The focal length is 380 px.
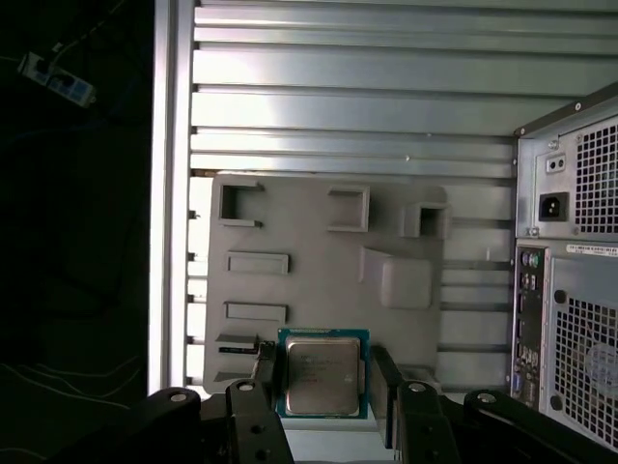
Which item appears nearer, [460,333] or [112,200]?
[460,333]

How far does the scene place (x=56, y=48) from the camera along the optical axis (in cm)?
116.9

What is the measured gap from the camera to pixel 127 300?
3.922 feet

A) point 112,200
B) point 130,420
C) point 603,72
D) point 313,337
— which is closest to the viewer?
point 130,420

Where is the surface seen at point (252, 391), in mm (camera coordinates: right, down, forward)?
(-15, 43, 107)

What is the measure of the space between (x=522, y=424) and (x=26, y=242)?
1439 mm

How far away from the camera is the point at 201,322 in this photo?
36.6 cm

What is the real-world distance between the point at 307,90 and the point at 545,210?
238 millimetres

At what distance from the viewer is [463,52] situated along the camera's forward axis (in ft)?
1.169

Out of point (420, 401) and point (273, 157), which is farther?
point (273, 157)

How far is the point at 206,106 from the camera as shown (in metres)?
0.361

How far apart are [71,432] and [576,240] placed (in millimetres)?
1484

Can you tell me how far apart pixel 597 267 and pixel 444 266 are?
0.127 m

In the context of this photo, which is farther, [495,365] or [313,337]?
[495,365]

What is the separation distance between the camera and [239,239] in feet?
1.172

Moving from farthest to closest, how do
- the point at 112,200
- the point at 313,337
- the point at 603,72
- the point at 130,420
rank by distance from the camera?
the point at 112,200, the point at 603,72, the point at 313,337, the point at 130,420

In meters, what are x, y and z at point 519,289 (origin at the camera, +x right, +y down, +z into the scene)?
(0.193, 0.045, 0.343)

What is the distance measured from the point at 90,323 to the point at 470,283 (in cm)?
121.0

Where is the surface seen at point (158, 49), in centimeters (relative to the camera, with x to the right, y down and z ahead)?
(-14.0, -17.9, 35.7)

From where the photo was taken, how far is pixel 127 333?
1201 millimetres

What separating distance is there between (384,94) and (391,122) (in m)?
0.027

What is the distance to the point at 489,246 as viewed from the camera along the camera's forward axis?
1.185 feet

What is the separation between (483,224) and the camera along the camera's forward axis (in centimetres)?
36.1
